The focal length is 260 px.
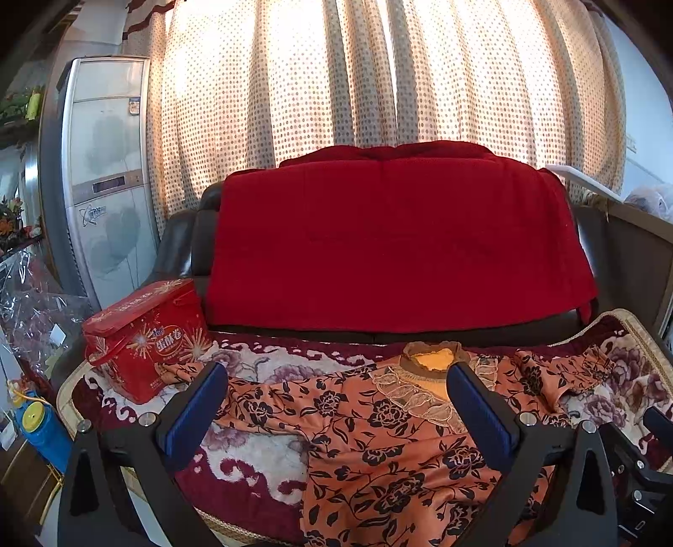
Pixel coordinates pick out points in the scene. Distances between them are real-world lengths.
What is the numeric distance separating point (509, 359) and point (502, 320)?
0.14 metres

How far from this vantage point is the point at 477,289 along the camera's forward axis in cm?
61.5

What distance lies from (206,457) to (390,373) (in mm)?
394

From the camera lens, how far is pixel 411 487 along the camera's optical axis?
9.66 inches

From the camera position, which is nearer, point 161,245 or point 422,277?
point 422,277

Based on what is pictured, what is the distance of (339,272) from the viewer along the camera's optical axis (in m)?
0.72

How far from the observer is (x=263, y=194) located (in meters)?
0.81

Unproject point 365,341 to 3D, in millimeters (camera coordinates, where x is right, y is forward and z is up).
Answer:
(80, 681, -141)

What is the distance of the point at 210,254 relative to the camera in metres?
0.85

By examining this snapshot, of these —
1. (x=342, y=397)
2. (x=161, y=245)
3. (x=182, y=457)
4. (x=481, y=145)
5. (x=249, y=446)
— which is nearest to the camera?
(x=182, y=457)

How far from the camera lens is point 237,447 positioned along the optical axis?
0.36 meters

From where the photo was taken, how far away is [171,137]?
0.93 m

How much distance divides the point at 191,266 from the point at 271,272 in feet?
1.46

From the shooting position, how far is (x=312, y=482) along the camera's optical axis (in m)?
0.30

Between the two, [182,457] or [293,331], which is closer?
[182,457]

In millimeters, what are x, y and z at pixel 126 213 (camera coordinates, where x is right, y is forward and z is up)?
(-1020, 915, 369)

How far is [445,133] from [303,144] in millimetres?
571
